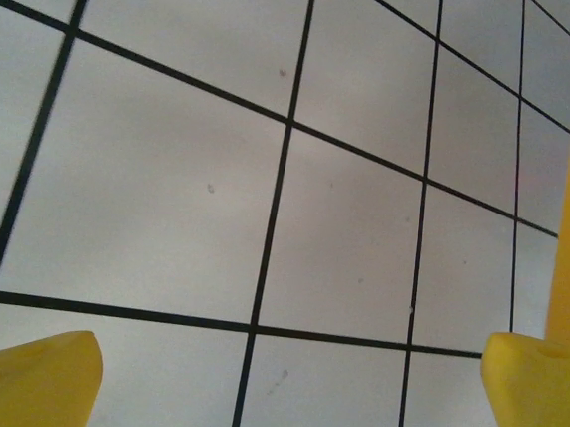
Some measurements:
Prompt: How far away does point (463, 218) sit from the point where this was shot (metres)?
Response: about 0.259 metres

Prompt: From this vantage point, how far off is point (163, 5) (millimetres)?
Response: about 168 millimetres

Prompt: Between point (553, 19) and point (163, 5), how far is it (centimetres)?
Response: about 36.2 centimetres

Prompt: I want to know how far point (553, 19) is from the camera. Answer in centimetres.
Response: about 35.4 centimetres

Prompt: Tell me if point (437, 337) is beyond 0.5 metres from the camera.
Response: no

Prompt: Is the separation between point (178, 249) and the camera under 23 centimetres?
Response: yes

